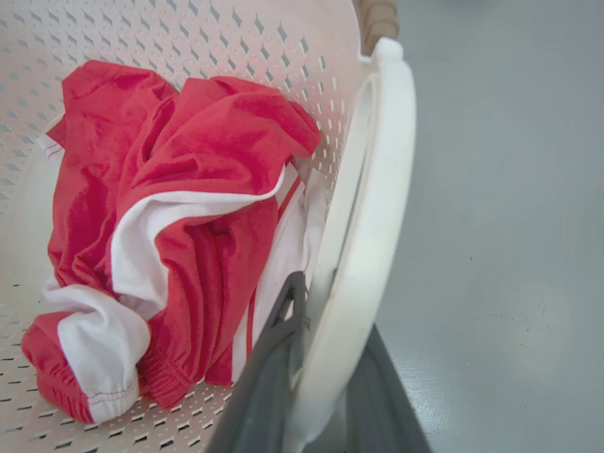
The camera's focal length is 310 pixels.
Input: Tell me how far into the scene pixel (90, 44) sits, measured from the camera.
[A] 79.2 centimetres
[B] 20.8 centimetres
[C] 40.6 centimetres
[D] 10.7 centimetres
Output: [B] 20.8 centimetres
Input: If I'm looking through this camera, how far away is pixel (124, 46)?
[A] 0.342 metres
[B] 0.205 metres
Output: [B] 0.205 metres
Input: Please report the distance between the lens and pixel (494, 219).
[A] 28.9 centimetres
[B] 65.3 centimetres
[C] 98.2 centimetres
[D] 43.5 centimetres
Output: [A] 28.9 centimetres
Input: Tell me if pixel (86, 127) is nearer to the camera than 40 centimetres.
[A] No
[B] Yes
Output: [B] Yes
